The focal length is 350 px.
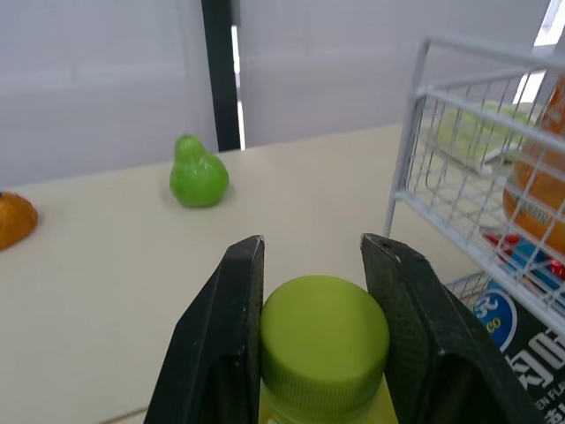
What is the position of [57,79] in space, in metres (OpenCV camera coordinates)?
(-0.369, -0.217, 0.556)

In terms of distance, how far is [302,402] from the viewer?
6.9cm

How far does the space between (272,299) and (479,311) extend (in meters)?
0.180

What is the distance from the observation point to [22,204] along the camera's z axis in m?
0.406

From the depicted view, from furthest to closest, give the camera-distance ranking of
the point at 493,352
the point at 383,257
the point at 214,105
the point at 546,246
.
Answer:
1. the point at 214,105
2. the point at 546,246
3. the point at 383,257
4. the point at 493,352

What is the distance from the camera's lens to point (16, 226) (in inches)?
15.36

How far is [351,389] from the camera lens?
6.8 cm

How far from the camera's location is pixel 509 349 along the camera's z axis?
0.188 metres

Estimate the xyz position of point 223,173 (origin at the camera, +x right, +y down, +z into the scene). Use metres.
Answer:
(-0.078, -0.050, 0.449)

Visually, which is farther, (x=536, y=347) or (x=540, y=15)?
(x=540, y=15)

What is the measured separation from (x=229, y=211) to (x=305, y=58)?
0.428 metres

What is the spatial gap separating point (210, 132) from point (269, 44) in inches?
8.13

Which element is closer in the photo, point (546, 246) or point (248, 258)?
point (248, 258)

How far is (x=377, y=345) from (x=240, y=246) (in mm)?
38

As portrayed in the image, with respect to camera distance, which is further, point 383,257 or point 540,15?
point 540,15

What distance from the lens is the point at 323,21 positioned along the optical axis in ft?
2.224

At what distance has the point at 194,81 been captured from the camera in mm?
646

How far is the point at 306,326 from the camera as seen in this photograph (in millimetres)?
77

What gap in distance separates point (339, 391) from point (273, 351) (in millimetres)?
15

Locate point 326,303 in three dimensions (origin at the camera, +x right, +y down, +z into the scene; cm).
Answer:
(1.0, 2.1, 8.2)

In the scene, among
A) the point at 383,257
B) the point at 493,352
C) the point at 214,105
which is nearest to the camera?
the point at 493,352

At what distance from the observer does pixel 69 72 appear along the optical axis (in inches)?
21.98
